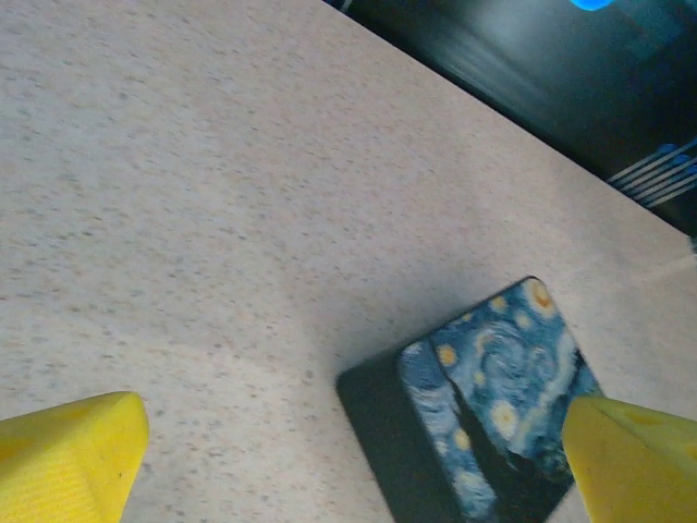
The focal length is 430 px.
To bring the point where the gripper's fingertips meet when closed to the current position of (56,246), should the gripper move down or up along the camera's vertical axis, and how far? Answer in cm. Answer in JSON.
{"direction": "up", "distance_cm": 4.2}

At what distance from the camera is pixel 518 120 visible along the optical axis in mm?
605

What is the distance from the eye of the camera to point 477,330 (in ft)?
0.91

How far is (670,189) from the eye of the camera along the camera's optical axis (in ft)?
2.27

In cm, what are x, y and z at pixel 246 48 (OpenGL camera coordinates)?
(-9.2, 19.1, -37.9)

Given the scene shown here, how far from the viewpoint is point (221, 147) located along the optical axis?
1.059 ft

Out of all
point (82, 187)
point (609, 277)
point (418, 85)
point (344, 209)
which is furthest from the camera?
point (609, 277)

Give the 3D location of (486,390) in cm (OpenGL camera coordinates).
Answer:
(8.5, -8.0, -26.1)

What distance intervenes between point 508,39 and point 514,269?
28.2 cm

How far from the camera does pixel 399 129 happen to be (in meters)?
0.45

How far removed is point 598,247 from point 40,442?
0.64m

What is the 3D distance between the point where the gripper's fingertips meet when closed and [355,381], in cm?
18.3

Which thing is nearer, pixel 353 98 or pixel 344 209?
pixel 344 209

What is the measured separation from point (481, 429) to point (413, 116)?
342mm

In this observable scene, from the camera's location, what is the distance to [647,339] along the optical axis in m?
0.54

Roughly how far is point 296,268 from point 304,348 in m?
0.06

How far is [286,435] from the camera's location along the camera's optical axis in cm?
26.4

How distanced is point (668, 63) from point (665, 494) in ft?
2.07

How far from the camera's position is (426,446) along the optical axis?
22.9 centimetres

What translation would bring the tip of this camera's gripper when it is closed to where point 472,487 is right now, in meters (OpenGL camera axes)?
(0.066, -0.089, -0.135)

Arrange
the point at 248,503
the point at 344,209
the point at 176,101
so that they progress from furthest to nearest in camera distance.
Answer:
the point at 344,209 → the point at 176,101 → the point at 248,503

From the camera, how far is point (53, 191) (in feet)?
0.82

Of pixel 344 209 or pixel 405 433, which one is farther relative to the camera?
pixel 344 209

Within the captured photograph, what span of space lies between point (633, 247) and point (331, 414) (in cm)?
57.2

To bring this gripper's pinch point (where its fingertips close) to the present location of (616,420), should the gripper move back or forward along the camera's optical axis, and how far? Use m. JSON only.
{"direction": "back", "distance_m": 0.017}

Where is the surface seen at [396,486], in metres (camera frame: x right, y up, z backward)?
(0.030, -0.141, -0.263)

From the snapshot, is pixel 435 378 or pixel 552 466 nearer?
pixel 435 378
